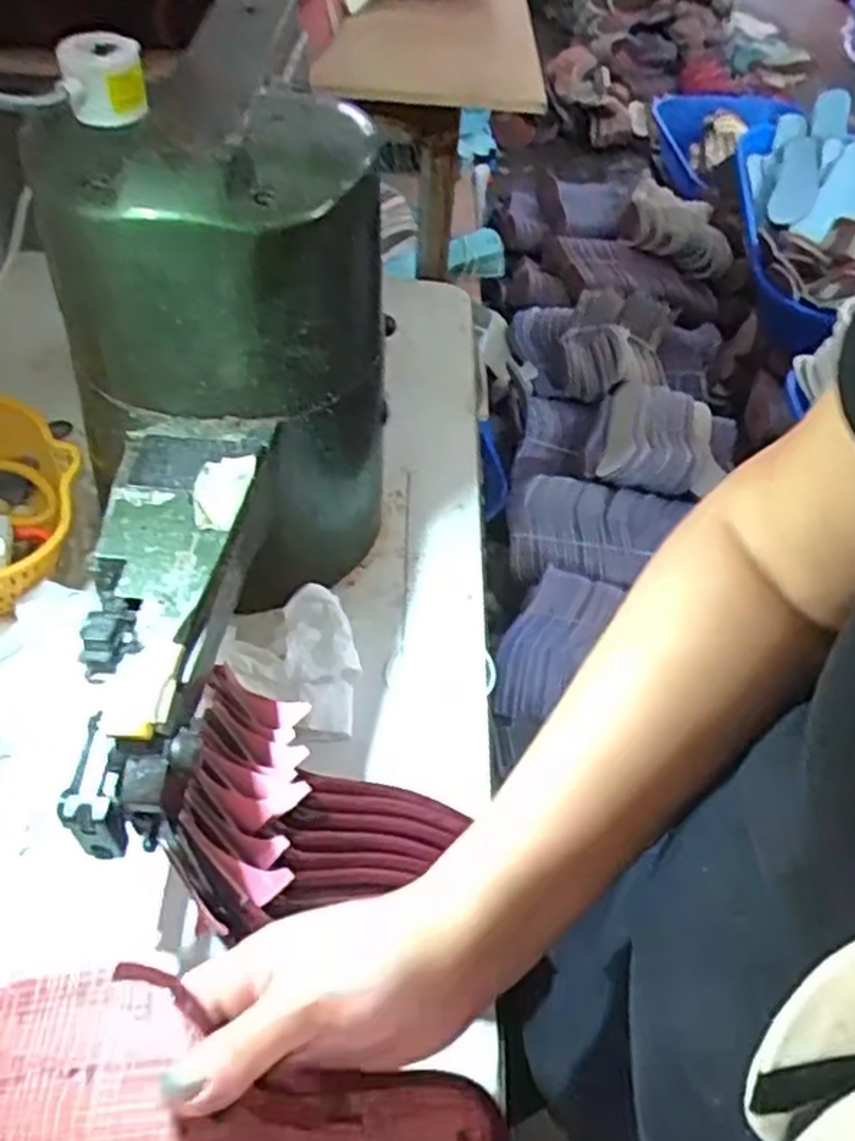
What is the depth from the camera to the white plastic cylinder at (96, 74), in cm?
45.4
